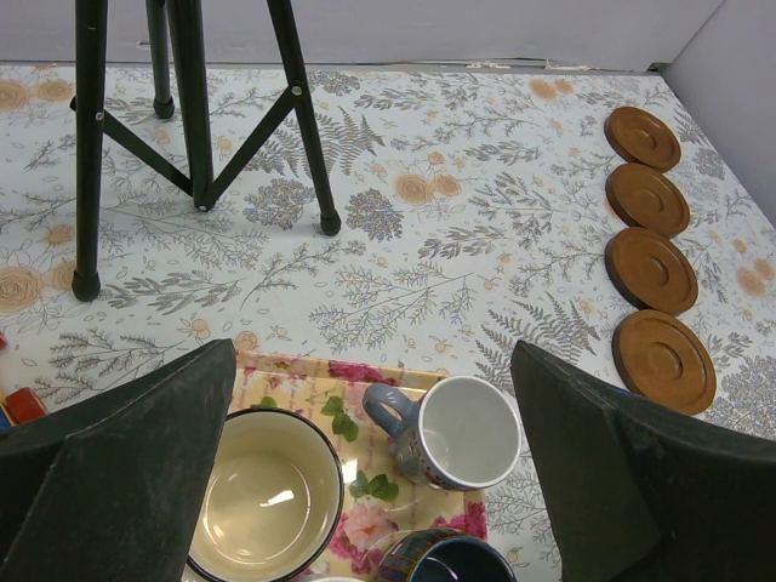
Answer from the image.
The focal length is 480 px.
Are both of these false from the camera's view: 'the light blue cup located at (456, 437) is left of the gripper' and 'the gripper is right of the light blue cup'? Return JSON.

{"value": "yes"}

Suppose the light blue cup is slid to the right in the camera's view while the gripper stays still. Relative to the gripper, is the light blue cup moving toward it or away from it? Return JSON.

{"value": "away from it"}

